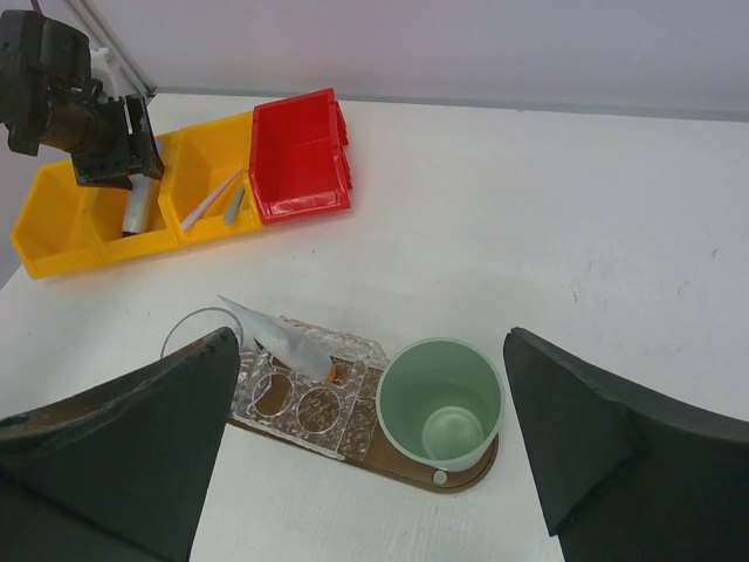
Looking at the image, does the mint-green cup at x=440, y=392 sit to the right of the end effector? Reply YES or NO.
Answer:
YES
